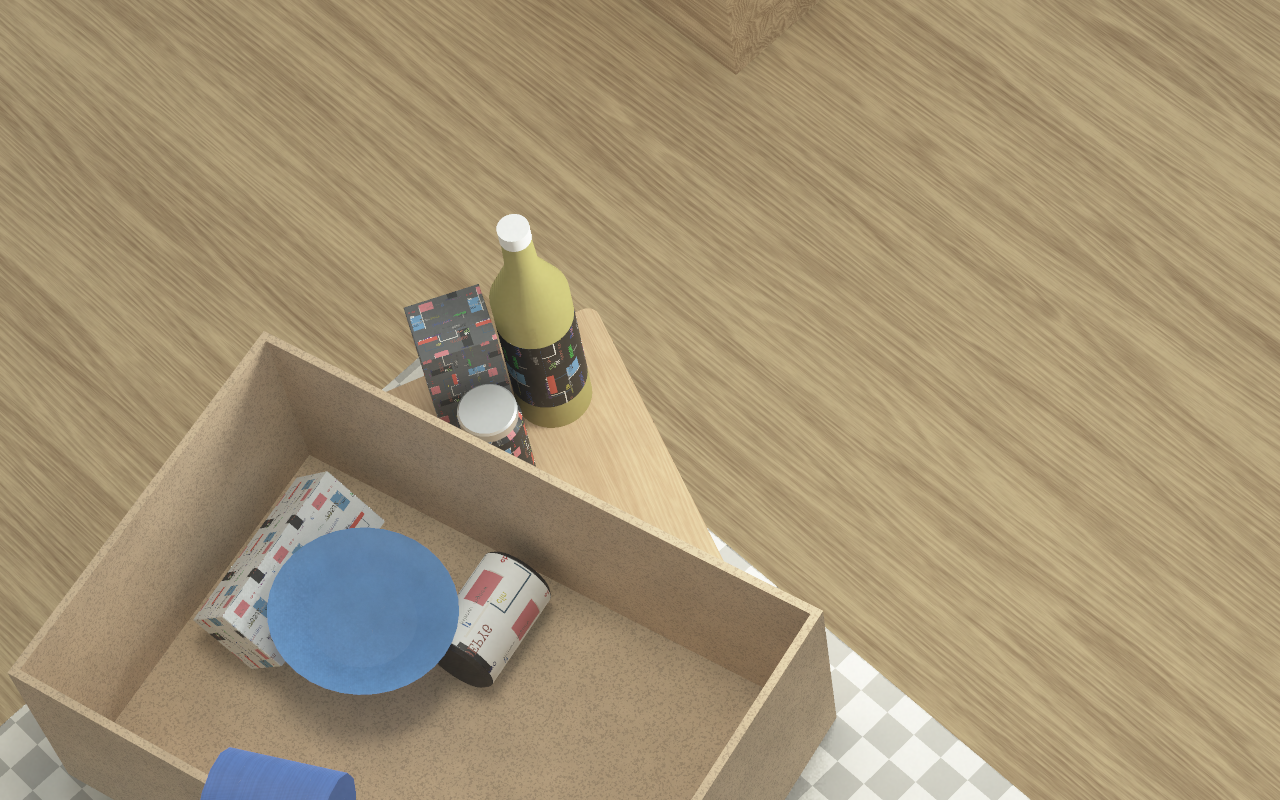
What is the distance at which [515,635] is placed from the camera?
125.19 inches

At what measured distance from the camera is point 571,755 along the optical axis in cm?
316.5

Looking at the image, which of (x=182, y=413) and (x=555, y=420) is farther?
(x=182, y=413)

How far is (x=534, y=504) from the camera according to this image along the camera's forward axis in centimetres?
312.6

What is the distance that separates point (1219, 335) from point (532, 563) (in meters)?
1.240

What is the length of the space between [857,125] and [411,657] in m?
1.440

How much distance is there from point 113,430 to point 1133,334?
1265 millimetres

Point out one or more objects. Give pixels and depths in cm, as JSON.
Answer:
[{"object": "box", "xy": [456, 347], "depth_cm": 318.7}, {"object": "can", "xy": [494, 617], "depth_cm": 316.6}]

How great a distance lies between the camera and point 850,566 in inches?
159.86

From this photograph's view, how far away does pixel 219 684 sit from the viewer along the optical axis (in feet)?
10.629

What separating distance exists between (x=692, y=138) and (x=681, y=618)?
1351mm

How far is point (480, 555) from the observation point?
328.0 centimetres

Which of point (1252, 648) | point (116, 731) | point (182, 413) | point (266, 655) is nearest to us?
point (116, 731)

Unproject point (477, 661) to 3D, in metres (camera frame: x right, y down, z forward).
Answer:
(-0.150, 0.241, 3.152)

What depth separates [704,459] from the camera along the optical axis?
163.52 inches

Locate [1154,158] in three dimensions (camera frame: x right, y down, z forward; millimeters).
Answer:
(646, -303, 4304)

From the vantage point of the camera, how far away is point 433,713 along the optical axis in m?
3.201

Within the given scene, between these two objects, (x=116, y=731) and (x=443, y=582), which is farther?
(x=443, y=582)
